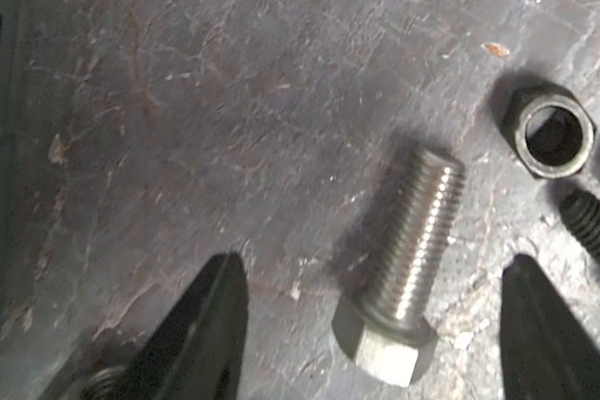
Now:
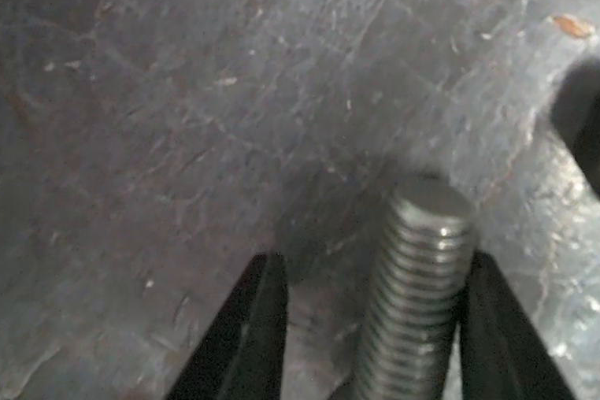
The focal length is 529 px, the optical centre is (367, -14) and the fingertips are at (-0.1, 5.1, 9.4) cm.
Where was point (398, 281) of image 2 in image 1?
[417, 200]
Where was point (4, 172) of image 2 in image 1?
[129, 150]
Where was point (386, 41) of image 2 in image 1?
[384, 59]
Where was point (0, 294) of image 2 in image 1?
[114, 242]
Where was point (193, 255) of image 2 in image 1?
[254, 208]
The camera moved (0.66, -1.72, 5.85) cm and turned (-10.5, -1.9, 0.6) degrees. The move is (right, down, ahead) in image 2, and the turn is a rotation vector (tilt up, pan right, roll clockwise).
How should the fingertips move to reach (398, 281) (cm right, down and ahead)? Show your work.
Match in image 1: (417, 200)
Lens distortion: small
Corrected for the turn = (417, 200) rotated by (10.5, 1.9, -0.6) degrees = (433, 94)
Disparity in y = 94 − 281 = -187 px
Pixels from centre = 94 − (-14) = 108 px
Depth = (focal length × move down − pixels from centre × move ahead) ÷ disparity = (529 × (-1.72) − 108 × 5.85) ÷ (-187) = (-909.88 − 631.8) ÷ (-187) = -1541.68 ÷ (-187) = 8.2 cm
Right of the camera ≈ 0.5 cm
Down from the camera ≈ 4.3 cm
From the fingertips = (right, down, depth) − fingertips = (0.5, 4.3, 8.2) − (-0.1, 5.1, 9.4) = (0.6, -0.8, -1.2) cm
If I closed now, would that point be between the fingertips? maybe
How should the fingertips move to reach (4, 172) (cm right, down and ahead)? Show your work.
Match in image 1: (129, 150)
Lens distortion: small
Corrected for the turn = (129, 150) rotated by (10.5, 1.9, -0.6) degrees = (160, 49)
Disparity in x = 160 − 4 = 156 px
Pixels from centre = 160 − 367 = -207 px
Depth = (focal length × move right − pixels from centre × move ahead) ÷ disparity = (529 × 0.66 − (-207) × 5.85) ÷ 156 = (349.14 − (-1210.95)) ÷ 156 = 1560.09 ÷ 156 = 10.0 cm
Right of the camera ≈ -6.9 cm
Down from the camera ≈ 3.3 cm
From the fingertips = (right, down, depth) − fingertips = (-6.9, 3.3, 10.0) − (-0.1, 5.1, 9.4) = (-6.8, -1.8, 0.6) cm
If I closed now, would that point be between the fingertips? no
